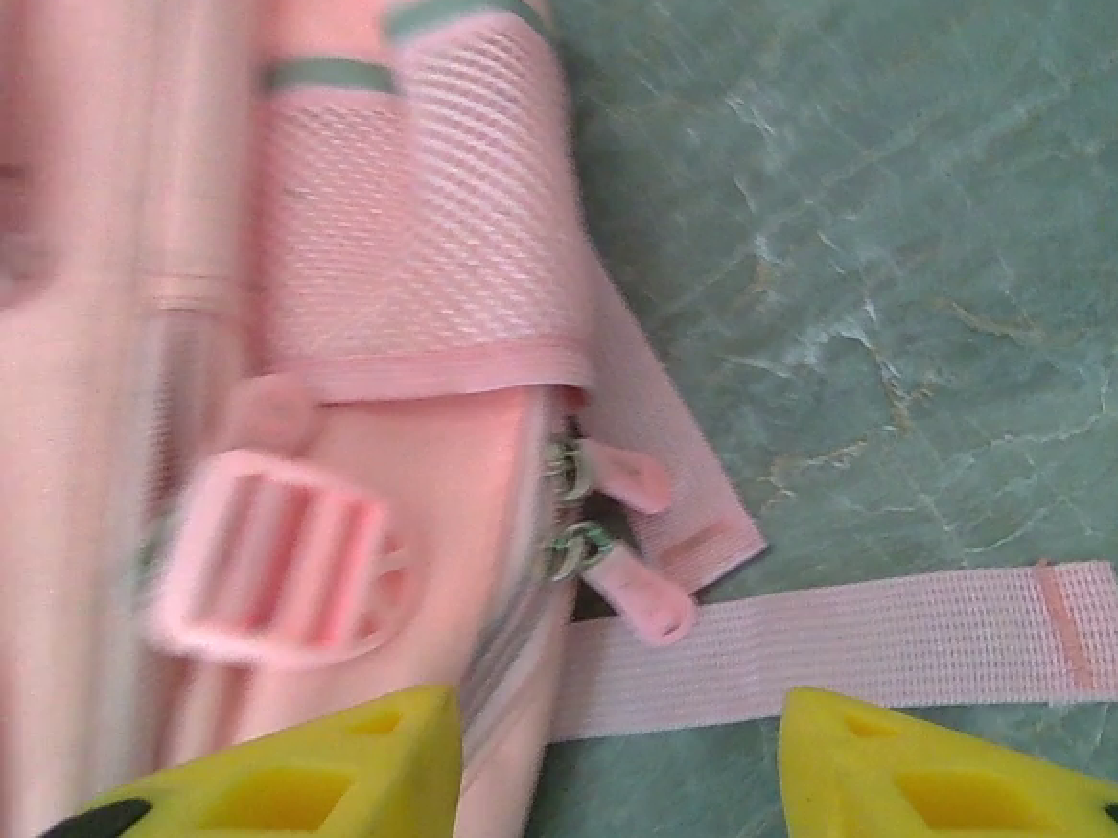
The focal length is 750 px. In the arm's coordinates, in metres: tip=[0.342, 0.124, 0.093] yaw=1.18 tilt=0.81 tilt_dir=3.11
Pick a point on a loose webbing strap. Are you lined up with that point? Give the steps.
Loose webbing strap: pixel (863, 647)
Spot straight below the gripper: (743, 699)
Offset right in the picture ≈ 0.026 m
Offset up in the picture ≈ 0.011 m
Picture right, in the arm's axes = (cos(yaw), sin(yaw)) = (cos(1.18), sin(1.18)) = (0.381, 0.925)
Picture up, in the arm's axes = (-sin(yaw), cos(yaw)) = (-0.925, 0.381)
Move = offset right × picture right + offset up × picture up = 0.026 × (0.381, 0.925) + 0.011 × (-0.925, 0.381) = (0.000, 0.028) m
Goal = tip + move = (0.342, 0.124) + (0.000, 0.028) = (0.342, 0.152) m
Length of the move = √(0.000² + 0.028²) = 0.028 m
Lined up (within 0.02 m)? 0.028 ≥ 0.02, so no
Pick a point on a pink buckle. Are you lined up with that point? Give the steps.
Pink buckle: pixel (277, 562)
Spot straight below the gripper: (743, 699)
Offset right in the picture ≈ -0.065 m
Offset up in the picture ≈ 0.023 m
Picture right, in the arm's axes = (cos(yaw), sin(yaw)) = (cos(1.18), sin(1.18)) = (0.381, 0.925)
Picture up, in the arm's axes = (-sin(yaw), cos(yaw)) = (-0.925, 0.381)
Move = offset right × picture right + offset up × picture up = -0.065 × (0.381, 0.925) + 0.023 × (-0.925, 0.381) = (-0.046, -0.051) m
Goal = tip + move = (0.342, 0.124) + (-0.046, -0.051) = (0.296, 0.073) m
Length of the move = √((-0.046)² + (-0.051)²) = 0.069 m
Lined up (within 0.02 m)? 0.069 ≥ 0.02, so no
